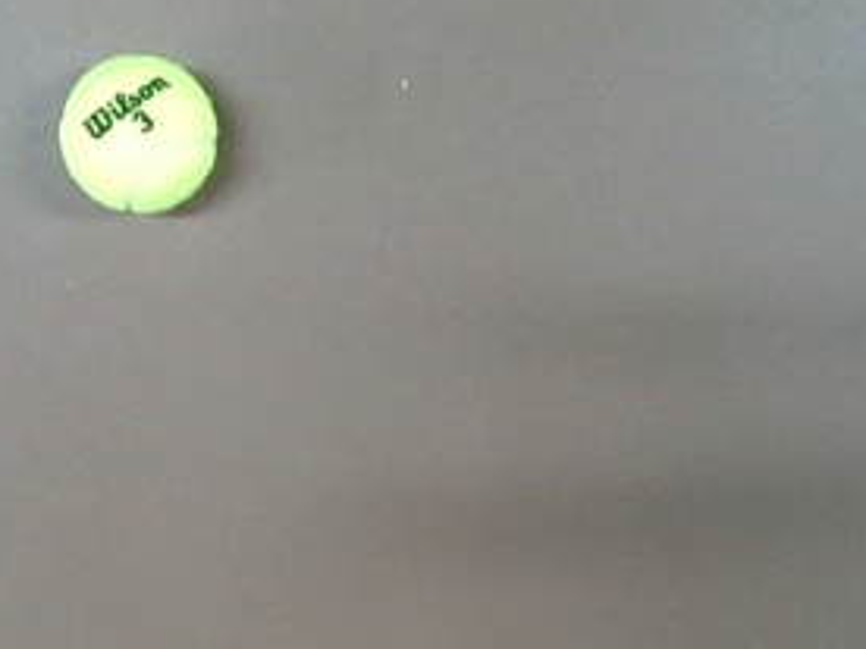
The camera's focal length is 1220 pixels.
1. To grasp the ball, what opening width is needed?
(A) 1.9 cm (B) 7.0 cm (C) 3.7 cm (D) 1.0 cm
B
